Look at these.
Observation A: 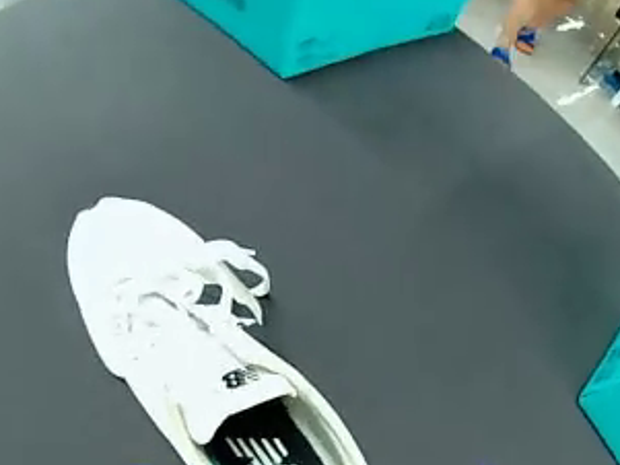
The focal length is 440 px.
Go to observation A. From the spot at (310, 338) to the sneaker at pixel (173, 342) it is 4.9 in.
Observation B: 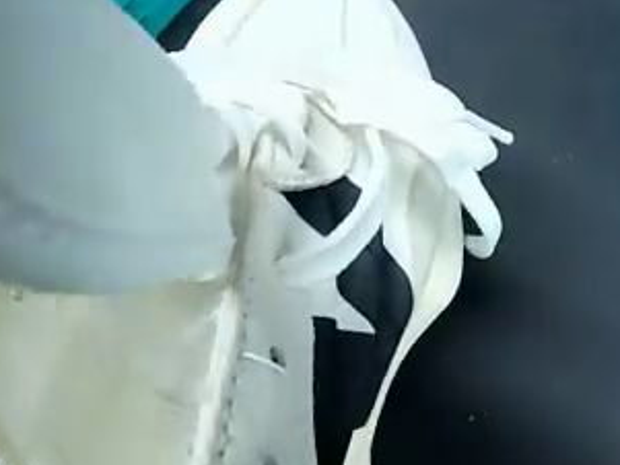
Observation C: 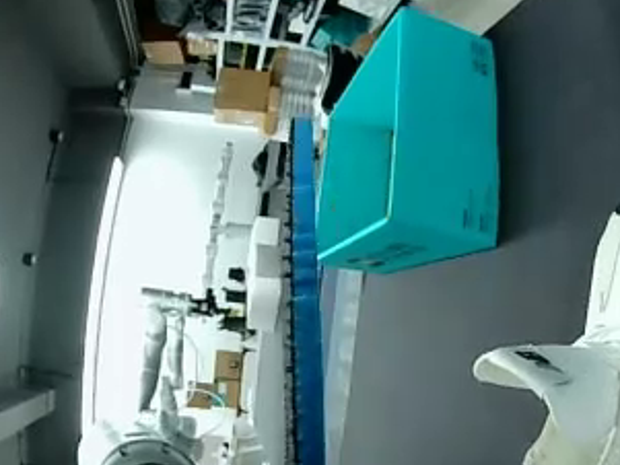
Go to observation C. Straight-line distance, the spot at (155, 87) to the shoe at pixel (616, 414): 218.6 in.
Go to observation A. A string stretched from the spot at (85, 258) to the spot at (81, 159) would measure 6.2 in.
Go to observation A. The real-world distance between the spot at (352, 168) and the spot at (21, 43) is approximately 19.1 in.
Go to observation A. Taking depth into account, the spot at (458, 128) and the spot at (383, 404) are 12.4 in apart.
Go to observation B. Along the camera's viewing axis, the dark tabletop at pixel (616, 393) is 6.4 in out.
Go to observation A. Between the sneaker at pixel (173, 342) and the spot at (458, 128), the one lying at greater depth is the spot at (458, 128).
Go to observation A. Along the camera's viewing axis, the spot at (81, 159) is 14.4 in out.
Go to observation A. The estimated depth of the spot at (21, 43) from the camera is 18.2 in.
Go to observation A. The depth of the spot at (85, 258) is 10.0 in.
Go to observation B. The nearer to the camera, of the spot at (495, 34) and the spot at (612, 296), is the spot at (612, 296).
